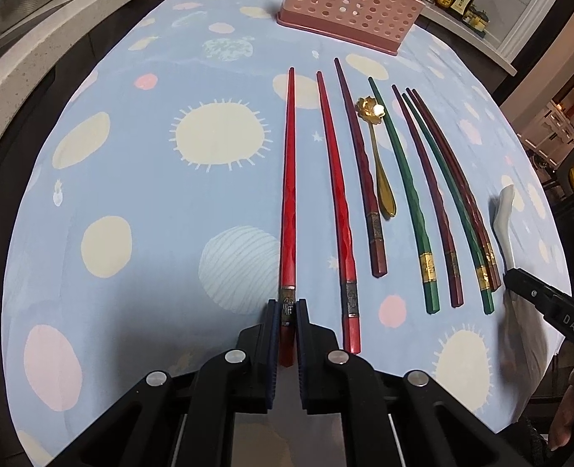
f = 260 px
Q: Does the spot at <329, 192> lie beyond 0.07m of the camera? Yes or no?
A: Yes
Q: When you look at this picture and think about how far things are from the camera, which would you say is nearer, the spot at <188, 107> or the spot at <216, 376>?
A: spot at <216, 376>
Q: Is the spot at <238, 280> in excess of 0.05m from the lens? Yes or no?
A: Yes
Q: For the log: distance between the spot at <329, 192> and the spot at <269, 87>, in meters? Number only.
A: 0.108
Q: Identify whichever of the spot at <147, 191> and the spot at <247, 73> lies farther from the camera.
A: spot at <247, 73>
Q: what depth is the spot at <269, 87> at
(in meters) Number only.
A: 0.190
